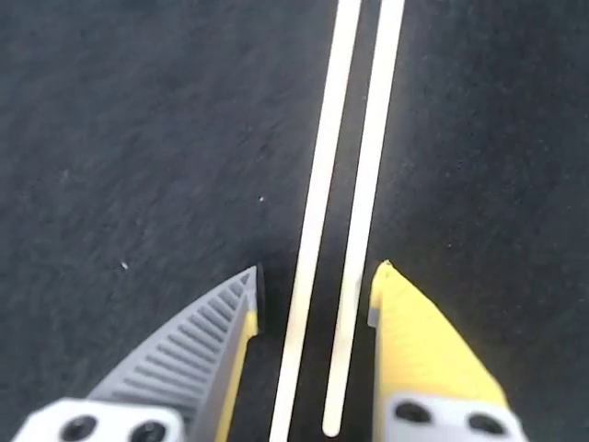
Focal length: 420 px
### Give me the depth of the surface at [254, 384].
A: 2.5in B: 3.6in C: 5.3in
C

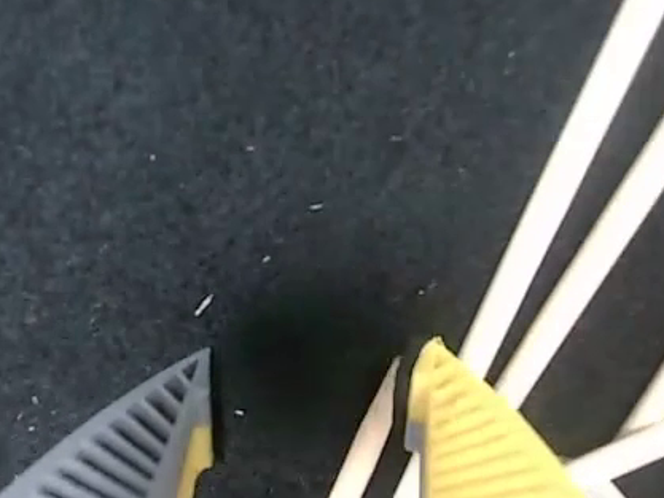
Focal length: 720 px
### Give me the depth of the surface at [174, 10].
A: 2.0in B: 4.2in C: 6.1in D: 2.9in
B

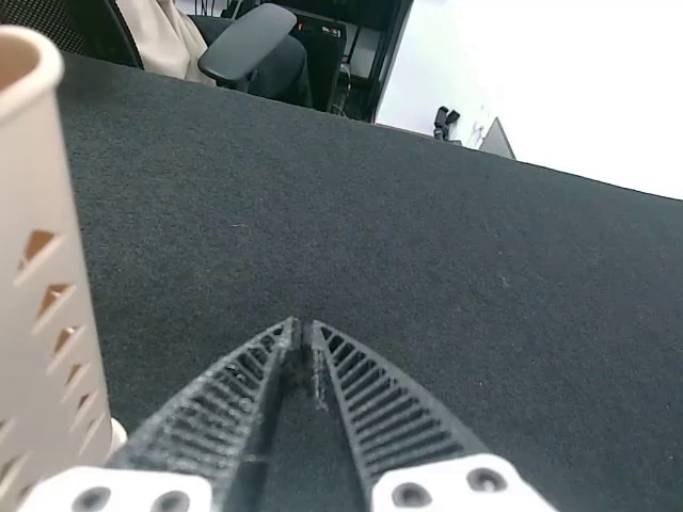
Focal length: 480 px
### Give me the depth of the surface at [620, 114].
A: 81.9in B: 41.5in
B

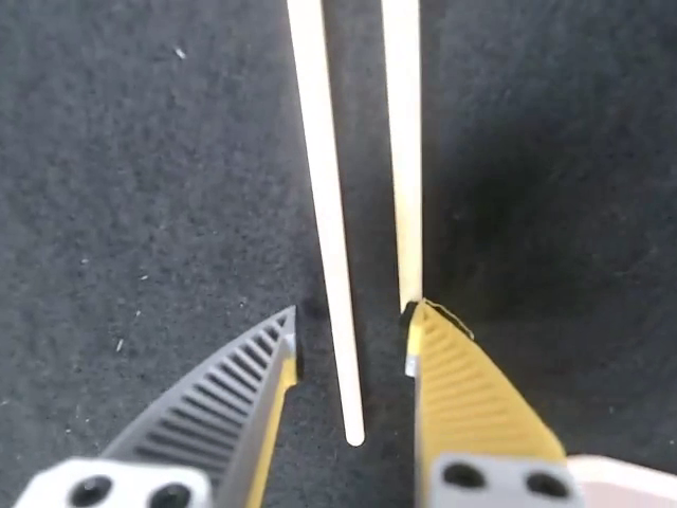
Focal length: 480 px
### Give me the depth of the surface at [398, 382].
A: 2.8in B: 5.4in
B

